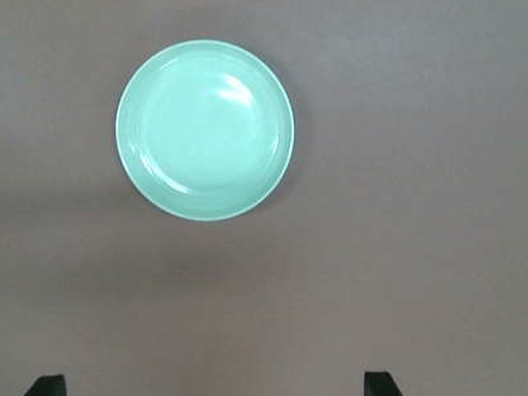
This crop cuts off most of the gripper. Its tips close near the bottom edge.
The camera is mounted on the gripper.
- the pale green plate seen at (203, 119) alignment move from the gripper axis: 4 centimeters to the left, 10 centimeters up
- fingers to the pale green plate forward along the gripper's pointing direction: 43 centimeters
